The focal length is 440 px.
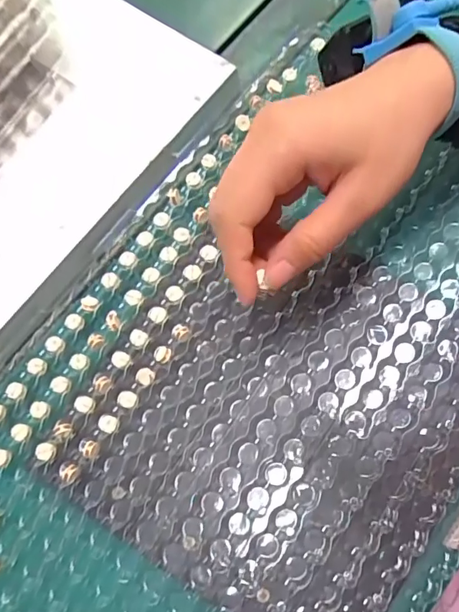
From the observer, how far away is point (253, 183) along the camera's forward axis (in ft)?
0.633

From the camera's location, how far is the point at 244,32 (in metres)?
0.404

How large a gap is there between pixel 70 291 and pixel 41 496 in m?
0.129

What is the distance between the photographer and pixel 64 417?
286mm

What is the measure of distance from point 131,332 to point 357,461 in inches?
6.47

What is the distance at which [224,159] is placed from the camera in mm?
333

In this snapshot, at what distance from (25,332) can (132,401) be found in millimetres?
85

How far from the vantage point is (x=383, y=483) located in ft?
0.740

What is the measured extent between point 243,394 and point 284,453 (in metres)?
0.045

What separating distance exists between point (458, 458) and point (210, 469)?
0.149 m

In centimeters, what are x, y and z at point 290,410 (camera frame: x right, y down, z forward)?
(4.0, 6.9, 26.0)

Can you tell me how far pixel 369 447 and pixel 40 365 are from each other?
0.212 meters

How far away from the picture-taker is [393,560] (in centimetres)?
21.3

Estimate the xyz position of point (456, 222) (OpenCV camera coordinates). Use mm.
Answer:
(155, -50, 286)

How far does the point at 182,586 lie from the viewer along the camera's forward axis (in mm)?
234

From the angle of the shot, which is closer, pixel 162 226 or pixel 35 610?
pixel 35 610

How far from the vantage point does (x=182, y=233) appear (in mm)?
320

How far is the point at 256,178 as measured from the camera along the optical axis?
0.631ft

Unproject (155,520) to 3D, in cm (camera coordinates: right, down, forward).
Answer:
(-4.0, 13.1, 25.1)
